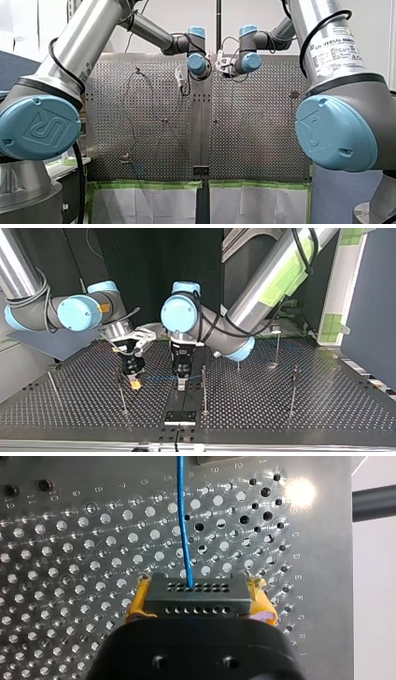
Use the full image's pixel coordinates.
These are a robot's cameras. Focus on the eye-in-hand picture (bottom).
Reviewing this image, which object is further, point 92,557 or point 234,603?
point 92,557

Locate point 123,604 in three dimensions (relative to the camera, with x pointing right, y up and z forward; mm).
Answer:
(-78, -30, 290)

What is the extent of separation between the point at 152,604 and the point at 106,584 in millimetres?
187

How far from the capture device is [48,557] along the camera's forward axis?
26.8 cm

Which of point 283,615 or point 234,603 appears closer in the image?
point 234,603

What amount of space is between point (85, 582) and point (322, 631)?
9.76 inches

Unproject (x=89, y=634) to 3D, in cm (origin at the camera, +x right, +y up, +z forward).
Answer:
(-11.5, -6.1, 29.4)

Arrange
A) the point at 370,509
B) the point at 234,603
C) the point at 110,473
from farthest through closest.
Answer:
1. the point at 370,509
2. the point at 110,473
3. the point at 234,603

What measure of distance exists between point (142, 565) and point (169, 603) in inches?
6.86

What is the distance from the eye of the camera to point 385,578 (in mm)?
326

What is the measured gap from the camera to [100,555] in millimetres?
275

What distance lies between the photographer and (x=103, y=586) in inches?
11.24

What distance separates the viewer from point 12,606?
0.275 m

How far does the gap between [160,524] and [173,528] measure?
13 mm

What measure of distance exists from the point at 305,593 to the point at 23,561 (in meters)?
0.275

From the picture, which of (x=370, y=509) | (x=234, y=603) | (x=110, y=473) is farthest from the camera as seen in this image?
(x=370, y=509)

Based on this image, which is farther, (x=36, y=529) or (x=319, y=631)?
(x=319, y=631)

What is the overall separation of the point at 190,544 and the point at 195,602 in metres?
0.166

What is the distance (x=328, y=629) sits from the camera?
11.56 inches

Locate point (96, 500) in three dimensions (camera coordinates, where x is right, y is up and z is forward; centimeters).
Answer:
(-9.5, 7.0, 26.3)

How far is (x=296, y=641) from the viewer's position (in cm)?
29.8

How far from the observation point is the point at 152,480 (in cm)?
25.9

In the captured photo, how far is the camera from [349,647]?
299mm
